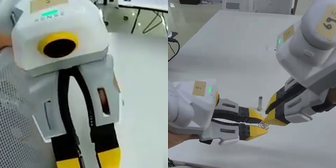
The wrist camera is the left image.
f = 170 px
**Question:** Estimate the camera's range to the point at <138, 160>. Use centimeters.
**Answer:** It's roughly 26.0 centimeters from the lens.

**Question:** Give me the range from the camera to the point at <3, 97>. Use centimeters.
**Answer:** I'd estimate 22.1 centimeters.

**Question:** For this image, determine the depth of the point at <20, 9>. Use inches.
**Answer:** I'd say 4.0 inches.

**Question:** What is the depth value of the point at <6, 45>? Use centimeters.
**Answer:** That's 23.0 centimeters.

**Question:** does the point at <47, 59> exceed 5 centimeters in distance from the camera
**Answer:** yes

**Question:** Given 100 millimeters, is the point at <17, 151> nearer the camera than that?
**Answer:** no

